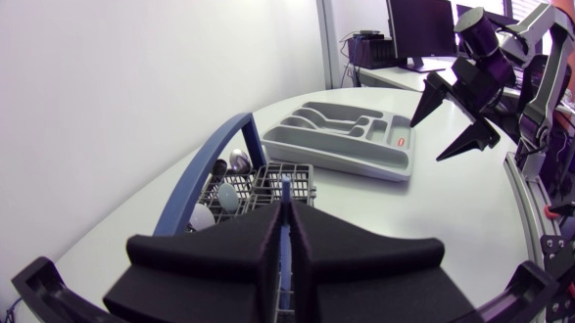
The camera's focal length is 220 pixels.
Find the depth of the surface at (220, 47). No need to be exact. Answer in a sentence.

The camera sees the surface at (220, 47) at a depth of 673 millimetres.

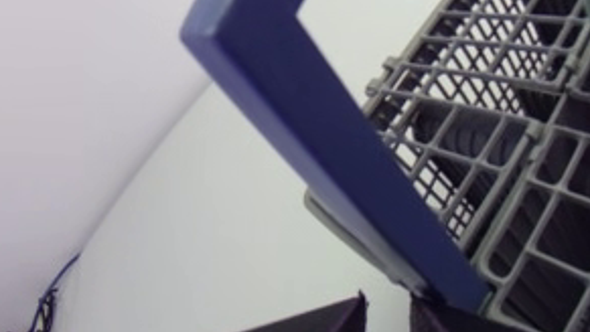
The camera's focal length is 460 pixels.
Find the depth of the surface at (13, 51). No need to be exact. Answer in a sentence.

The camera sees the surface at (13, 51) at a depth of 523 millimetres.

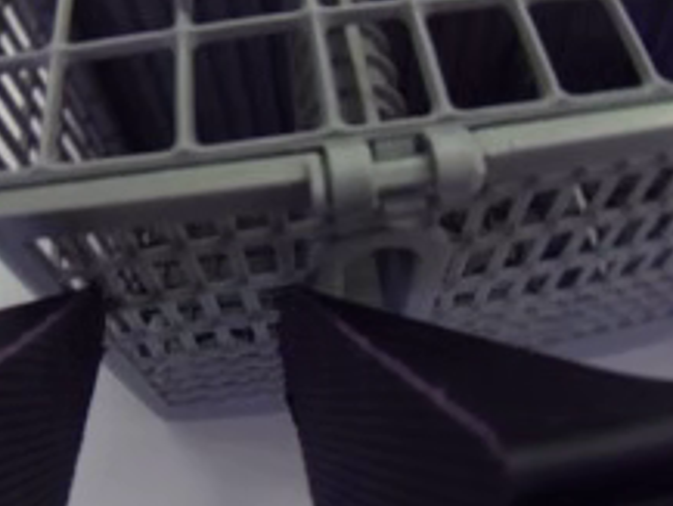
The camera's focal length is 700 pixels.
Find the depth of the surface at (106, 268). No need to be exact. Answer in a sentence.

The camera sees the surface at (106, 268) at a depth of 107 millimetres.

